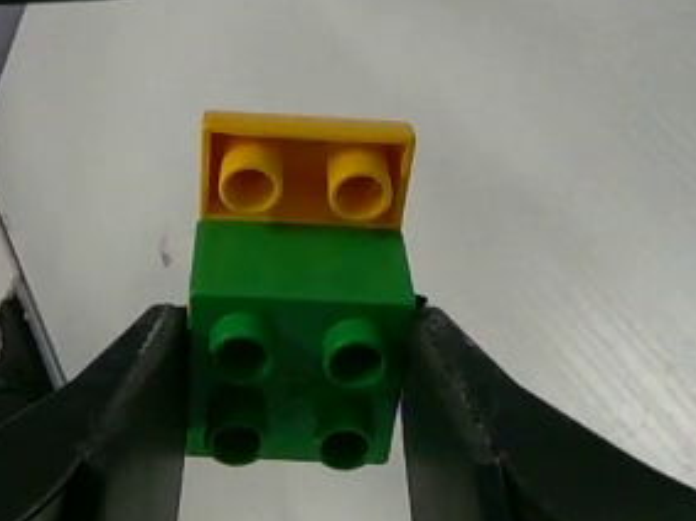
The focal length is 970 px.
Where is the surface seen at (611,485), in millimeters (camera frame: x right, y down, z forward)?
(21, 18, 80)

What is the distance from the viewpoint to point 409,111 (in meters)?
0.397

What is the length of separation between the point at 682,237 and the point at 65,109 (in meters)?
0.456

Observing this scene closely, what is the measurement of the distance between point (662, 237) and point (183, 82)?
303mm

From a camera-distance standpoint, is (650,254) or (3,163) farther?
(3,163)

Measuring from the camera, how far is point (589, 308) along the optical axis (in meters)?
0.332

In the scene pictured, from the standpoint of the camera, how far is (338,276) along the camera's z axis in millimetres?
138

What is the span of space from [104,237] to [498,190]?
12.11 inches

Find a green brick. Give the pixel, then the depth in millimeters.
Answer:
(298, 377), 140 millimeters

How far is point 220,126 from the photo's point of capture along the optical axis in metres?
0.142

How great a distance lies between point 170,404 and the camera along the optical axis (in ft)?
0.412

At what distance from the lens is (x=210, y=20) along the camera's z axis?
512mm

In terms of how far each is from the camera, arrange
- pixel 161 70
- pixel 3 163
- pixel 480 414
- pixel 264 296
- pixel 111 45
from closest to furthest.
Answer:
pixel 480 414 → pixel 264 296 → pixel 161 70 → pixel 111 45 → pixel 3 163

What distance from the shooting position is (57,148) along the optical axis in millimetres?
649

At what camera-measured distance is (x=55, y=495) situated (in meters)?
0.076

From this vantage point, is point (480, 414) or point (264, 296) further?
point (264, 296)

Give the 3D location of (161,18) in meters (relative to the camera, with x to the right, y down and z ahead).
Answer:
(-0.109, -0.141, 0.551)

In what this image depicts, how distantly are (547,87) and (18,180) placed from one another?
0.467m
